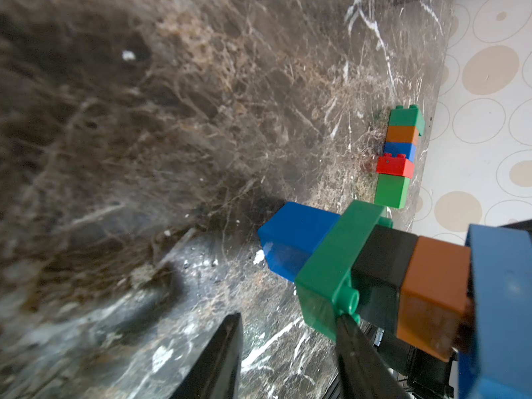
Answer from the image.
the orange brick at 433,302 vertical displacement from TCP boresight, wrist camera:
2.2 cm up.
the blue brick at 293,233 vertical displacement from TCP boresight, wrist camera:
1.7 cm up.
hand lateral shift for the blue brick at 293,233:
0.3 cm to the right.
the orange brick at 433,302 sideways correction:
5.2 cm to the right.
